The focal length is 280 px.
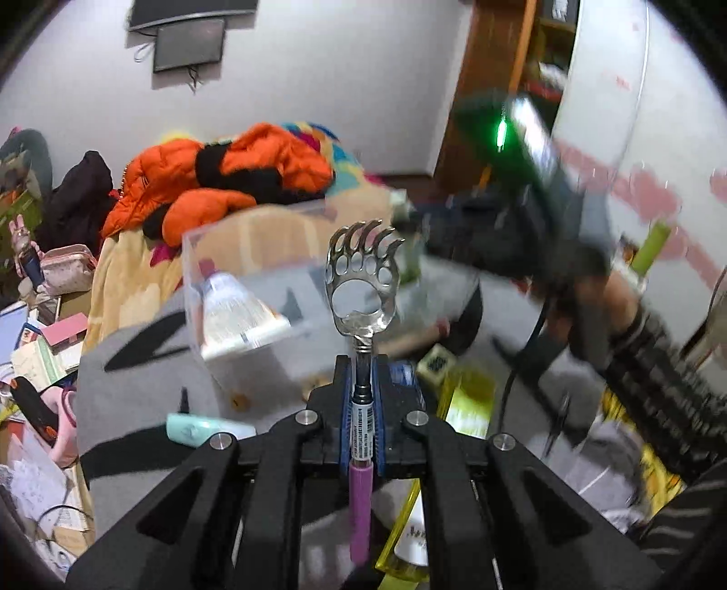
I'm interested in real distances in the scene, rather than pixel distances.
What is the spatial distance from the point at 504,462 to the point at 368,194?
79.0 centimetres

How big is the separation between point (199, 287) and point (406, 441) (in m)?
0.211

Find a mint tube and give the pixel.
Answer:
(205,429)

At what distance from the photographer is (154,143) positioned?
1094 millimetres

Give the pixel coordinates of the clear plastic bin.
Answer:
(236,254)

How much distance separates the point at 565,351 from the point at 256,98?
1849mm

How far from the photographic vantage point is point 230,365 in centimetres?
16.6

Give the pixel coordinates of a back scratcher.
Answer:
(362, 282)

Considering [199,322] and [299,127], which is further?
[299,127]

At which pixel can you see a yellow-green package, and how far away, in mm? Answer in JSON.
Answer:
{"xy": [468, 400], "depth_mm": 192}

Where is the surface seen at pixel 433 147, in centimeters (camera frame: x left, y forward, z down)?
(-65.8, 232.2, -138.0)

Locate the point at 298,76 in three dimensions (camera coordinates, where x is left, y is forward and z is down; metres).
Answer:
(0.410, 1.319, -1.356)

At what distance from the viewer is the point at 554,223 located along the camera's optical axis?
115mm

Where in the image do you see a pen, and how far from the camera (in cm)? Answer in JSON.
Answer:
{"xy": [559, 422], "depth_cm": 21.7}

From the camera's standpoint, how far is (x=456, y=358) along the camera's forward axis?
0.264m

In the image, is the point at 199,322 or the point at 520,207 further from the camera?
the point at 199,322

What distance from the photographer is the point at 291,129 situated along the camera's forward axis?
34.95 inches

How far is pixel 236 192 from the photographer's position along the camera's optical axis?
50.3cm

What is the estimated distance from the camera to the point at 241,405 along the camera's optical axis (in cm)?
18.9

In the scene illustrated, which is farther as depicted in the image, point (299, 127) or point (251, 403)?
point (299, 127)

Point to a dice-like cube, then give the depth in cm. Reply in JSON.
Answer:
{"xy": [436, 363], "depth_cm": 23.8}

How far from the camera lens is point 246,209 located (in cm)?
52.6

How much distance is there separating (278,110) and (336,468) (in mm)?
1901
